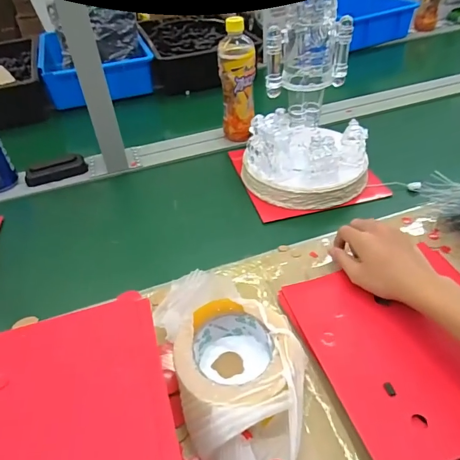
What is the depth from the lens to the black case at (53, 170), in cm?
70.6
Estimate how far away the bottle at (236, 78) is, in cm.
70.7
